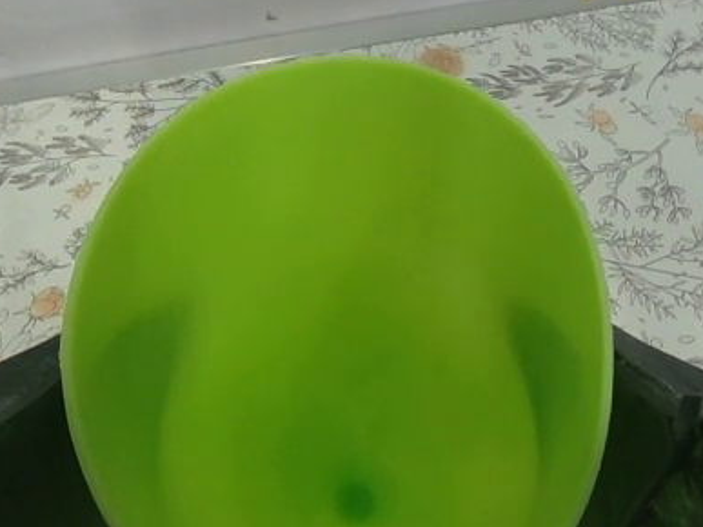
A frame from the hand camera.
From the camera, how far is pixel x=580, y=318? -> 10.2 centimeters.
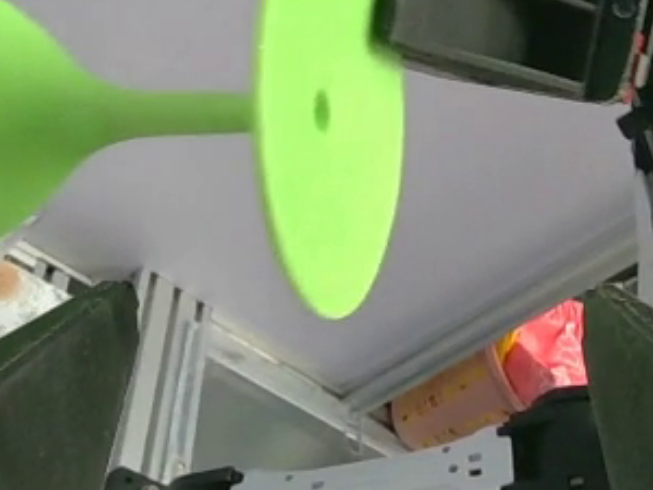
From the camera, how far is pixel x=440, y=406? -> 96.7 centimeters.
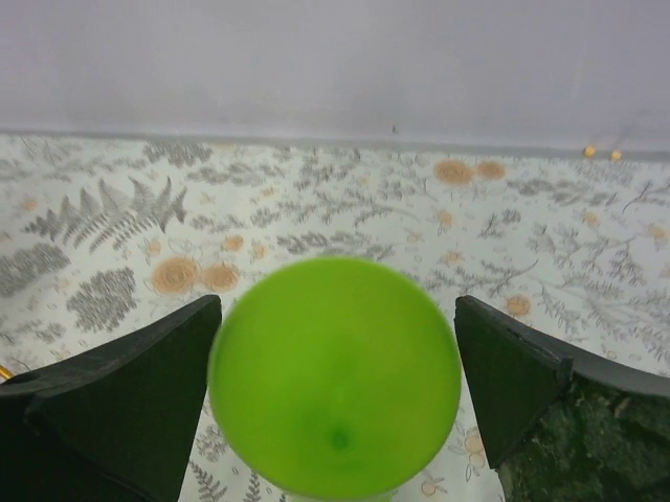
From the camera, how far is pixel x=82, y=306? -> 33.9 centimeters.
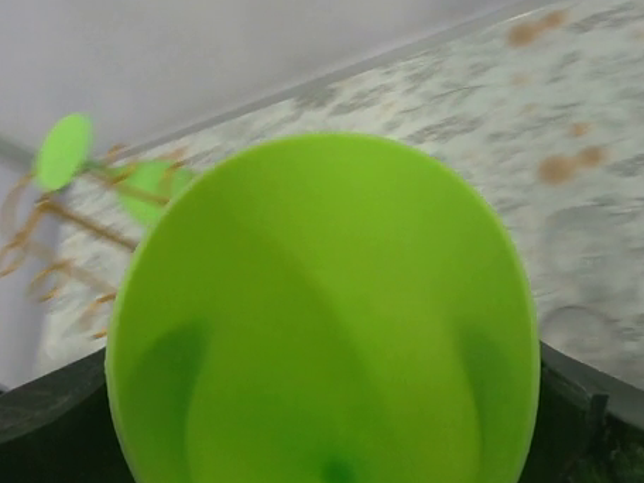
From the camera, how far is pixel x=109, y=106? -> 92.9 centimeters.
